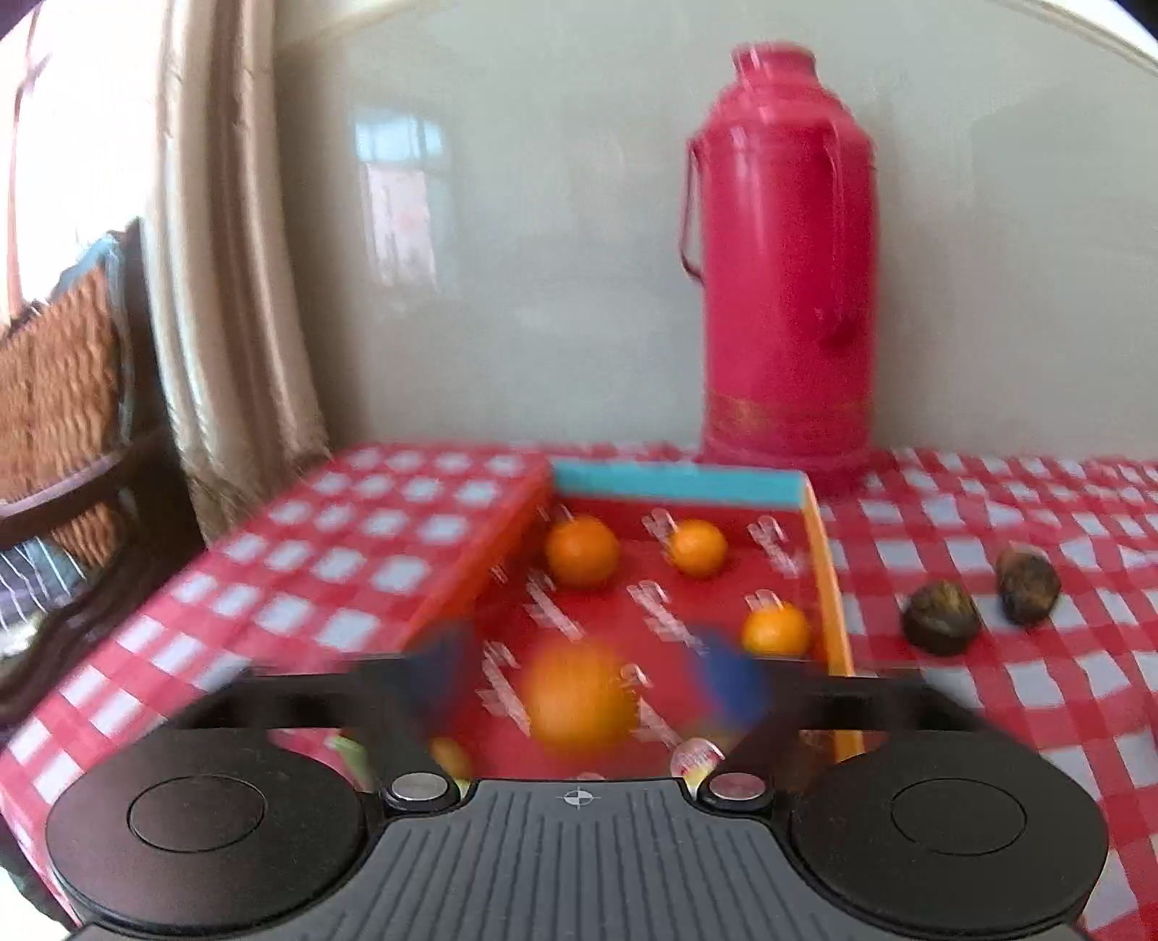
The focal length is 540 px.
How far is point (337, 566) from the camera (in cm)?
35.6
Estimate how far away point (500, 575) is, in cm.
27.9
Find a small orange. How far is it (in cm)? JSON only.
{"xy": [697, 547], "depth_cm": 30.4}
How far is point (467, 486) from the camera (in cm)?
46.3
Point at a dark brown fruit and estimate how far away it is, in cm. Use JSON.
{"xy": [939, 622], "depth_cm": 22.6}
